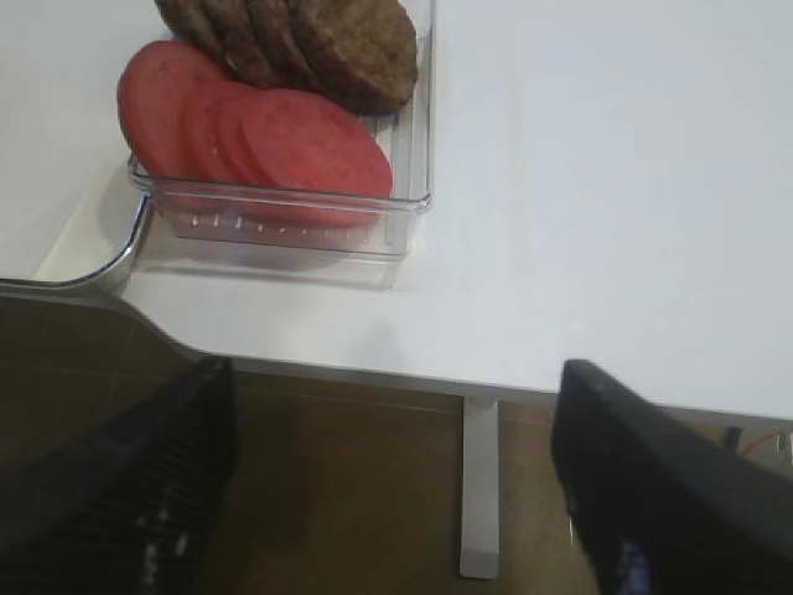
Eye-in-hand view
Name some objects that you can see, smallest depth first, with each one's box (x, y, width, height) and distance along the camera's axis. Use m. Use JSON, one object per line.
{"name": "red round slice", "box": [216, 92, 57, 94], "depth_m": 0.270}
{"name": "red round slice", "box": [118, 41, 109, 137], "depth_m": 0.274}
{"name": "red round slice", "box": [182, 81, 73, 101], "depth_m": 0.283}
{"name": "clear plastic container", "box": [129, 0, 306, 263], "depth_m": 0.283}
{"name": "red round slice", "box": [242, 89, 151, 138], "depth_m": 0.291}
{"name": "metal tray", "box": [0, 167, 154, 131], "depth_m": 0.292}
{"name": "brown meat patty", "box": [202, 0, 81, 88], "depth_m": 0.307}
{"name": "brown meat patty", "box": [290, 0, 128, 114], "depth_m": 0.334}

